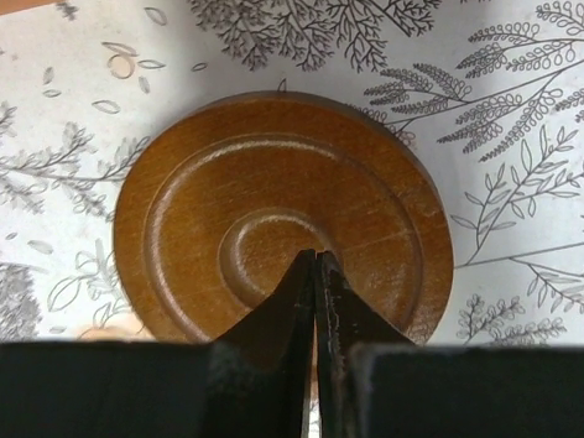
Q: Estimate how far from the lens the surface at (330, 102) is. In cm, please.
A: Around 13.8 cm
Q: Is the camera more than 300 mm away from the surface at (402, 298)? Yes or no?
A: No
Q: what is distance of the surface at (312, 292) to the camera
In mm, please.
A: Around 109 mm
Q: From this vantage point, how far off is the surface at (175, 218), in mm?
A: Around 152 mm
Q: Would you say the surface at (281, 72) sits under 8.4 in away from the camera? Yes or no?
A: Yes
